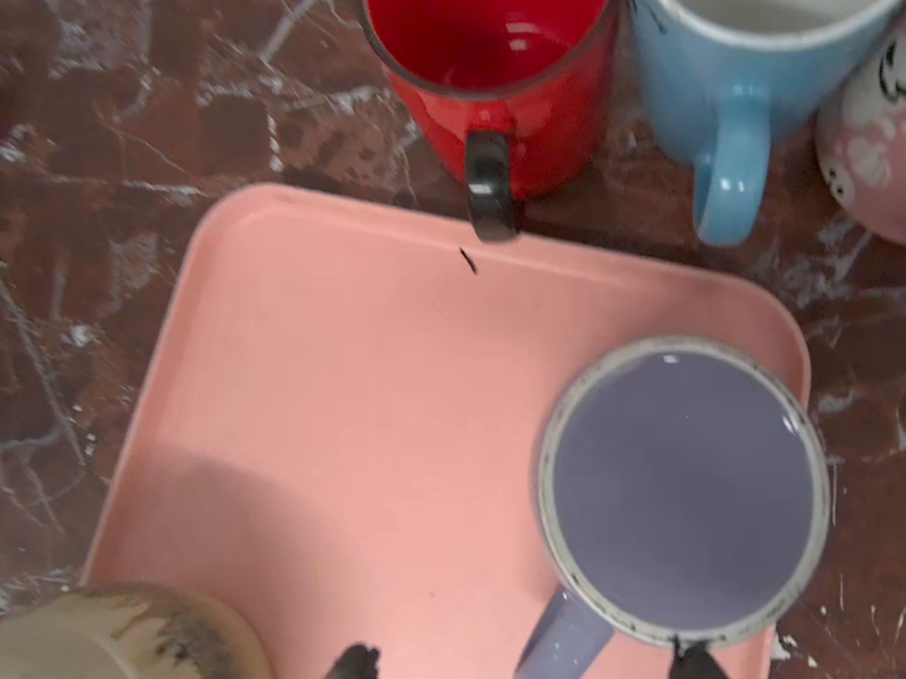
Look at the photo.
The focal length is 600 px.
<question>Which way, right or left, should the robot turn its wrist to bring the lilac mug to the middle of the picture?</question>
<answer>Right.</answer>
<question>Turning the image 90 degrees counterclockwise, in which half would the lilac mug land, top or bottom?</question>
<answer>Top.</answer>
